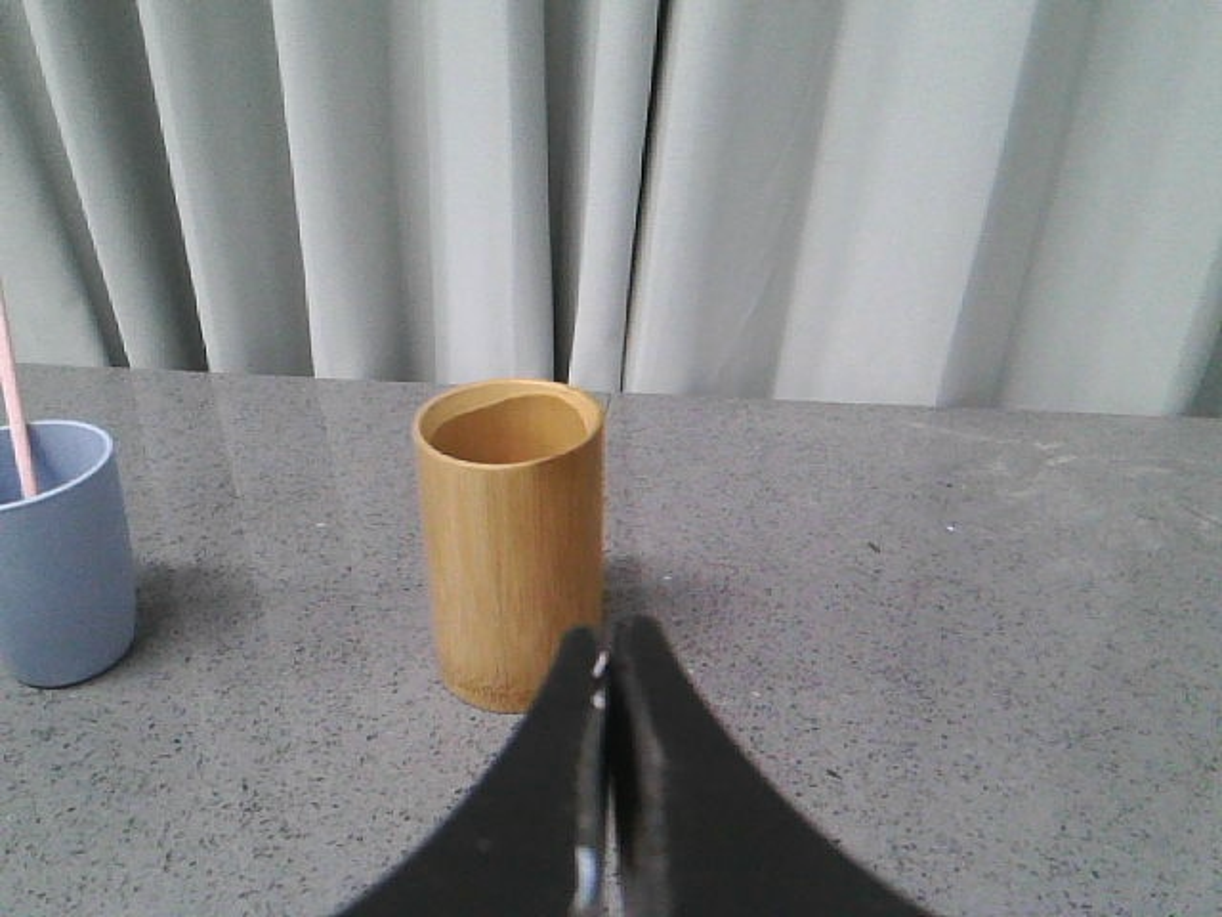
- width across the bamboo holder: 0.073 metres
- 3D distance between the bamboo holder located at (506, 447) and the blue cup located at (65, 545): 0.189 metres
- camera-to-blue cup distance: 0.397 metres
